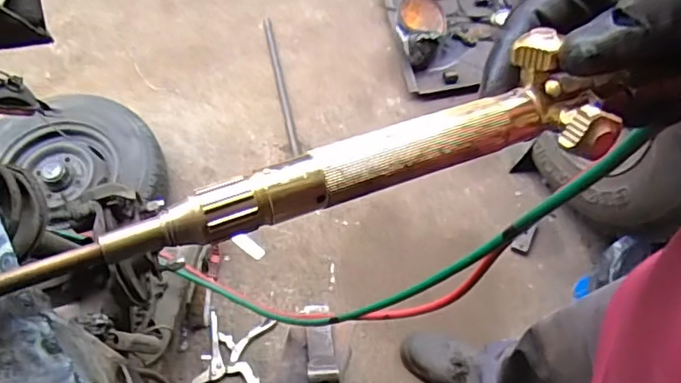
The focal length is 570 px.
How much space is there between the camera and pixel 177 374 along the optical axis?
51.52 inches

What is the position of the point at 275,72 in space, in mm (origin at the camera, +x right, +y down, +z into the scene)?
(-209, -371, 1813)

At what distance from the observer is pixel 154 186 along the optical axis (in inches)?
55.51

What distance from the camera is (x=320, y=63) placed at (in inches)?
71.52

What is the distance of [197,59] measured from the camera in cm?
181.9

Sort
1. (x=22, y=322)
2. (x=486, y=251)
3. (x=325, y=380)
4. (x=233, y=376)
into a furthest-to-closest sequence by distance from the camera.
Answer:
(x=233, y=376) > (x=325, y=380) > (x=486, y=251) > (x=22, y=322)

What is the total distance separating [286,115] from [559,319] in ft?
3.904

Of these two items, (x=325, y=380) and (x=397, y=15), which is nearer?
(x=325, y=380)

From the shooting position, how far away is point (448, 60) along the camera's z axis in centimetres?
189.8

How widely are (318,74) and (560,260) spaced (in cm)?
88.4

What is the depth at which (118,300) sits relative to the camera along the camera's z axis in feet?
3.234

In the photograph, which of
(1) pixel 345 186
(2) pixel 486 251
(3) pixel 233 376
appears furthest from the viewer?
(3) pixel 233 376

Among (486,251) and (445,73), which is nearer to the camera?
(486,251)

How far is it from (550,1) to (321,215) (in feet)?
4.127

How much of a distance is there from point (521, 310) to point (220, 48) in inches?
48.27

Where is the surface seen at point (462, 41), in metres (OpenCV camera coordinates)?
(0.395, -0.487, 1.960)

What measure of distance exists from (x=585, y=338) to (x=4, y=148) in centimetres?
137.2

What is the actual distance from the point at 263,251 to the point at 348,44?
0.741m

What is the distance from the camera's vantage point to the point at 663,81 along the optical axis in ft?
1.045

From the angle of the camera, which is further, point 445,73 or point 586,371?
point 445,73

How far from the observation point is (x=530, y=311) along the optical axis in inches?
55.87

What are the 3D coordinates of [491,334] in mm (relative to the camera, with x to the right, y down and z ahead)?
(364, 350, 1402)

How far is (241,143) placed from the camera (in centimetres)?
166.2
